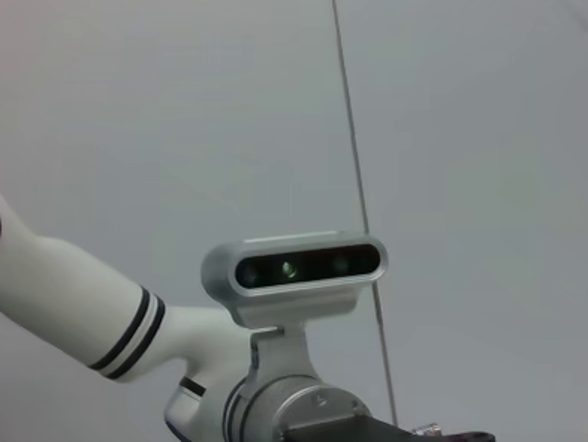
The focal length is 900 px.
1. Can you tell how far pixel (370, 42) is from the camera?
approx. 84.8 cm
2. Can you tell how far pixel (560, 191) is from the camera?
approx. 86.5 cm
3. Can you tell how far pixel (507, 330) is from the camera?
approx. 86.2 cm
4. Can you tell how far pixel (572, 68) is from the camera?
approx. 86.3 cm
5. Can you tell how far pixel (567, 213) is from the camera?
approx. 86.6 cm
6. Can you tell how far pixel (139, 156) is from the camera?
approx. 83.4 cm
